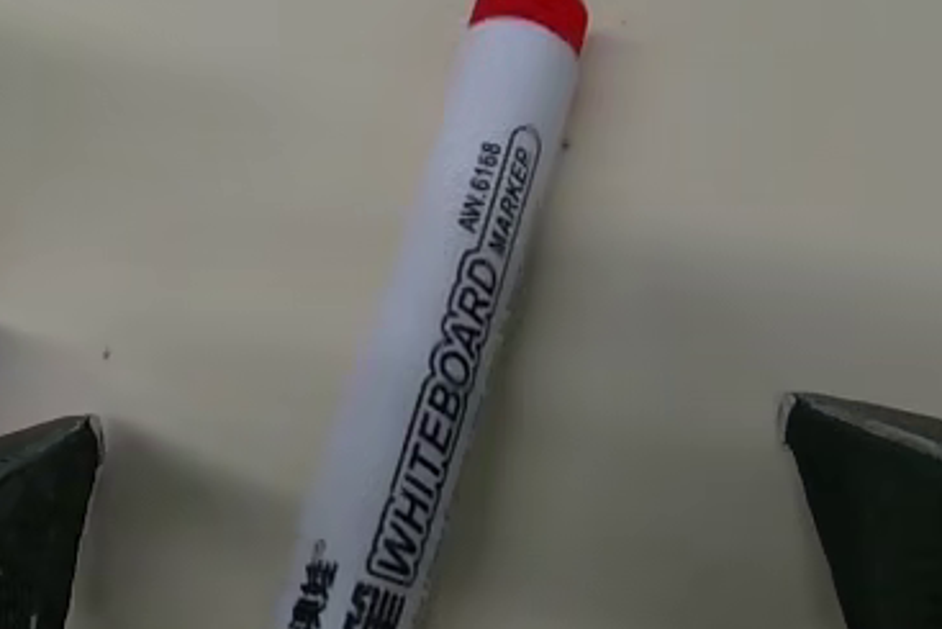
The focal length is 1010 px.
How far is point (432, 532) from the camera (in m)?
0.098
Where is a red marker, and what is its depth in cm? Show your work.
Location: (399, 481)
Opposite edges: (327, 450), (453, 493)
Span in the image = √((453 - 327)² + (493 - 450)²) = 133 px
Physical span ≈ 1.3 cm
Distance from the camera = focal length · physical span / span in the image = 1010 · 1.3 / 133 = 9.9 cm
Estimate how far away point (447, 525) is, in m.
0.106
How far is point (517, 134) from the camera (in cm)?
10.8
